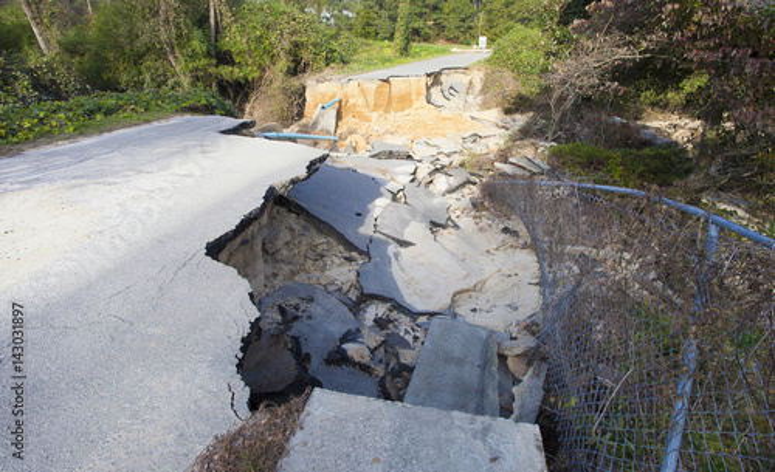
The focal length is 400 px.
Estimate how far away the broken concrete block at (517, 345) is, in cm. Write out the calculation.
Opposite edges: (498, 349), (535, 345)
Real size ≈ 31.4 cm
Apparent size = √((535 − 498)² + (349 − 345)²) = 37 px
Depth = focal length × real size / apparent size = 400 × 31.4 / 37 = 339.5 cm
